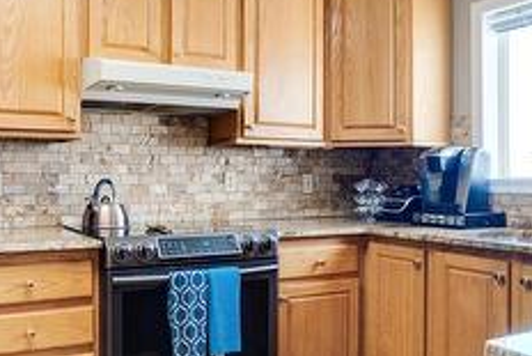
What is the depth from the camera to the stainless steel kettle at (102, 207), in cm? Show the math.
Edge pixels: (105, 177), (105, 238)
Actual size across the line of sight: about 25.1 cm
Size in pixels = 238 - 177 = 61 px
Focal length: about 580 px
Distance from the camera = focal length * actual size / size in pixels = 580 * 25.1 / 61 = 238.7 cm
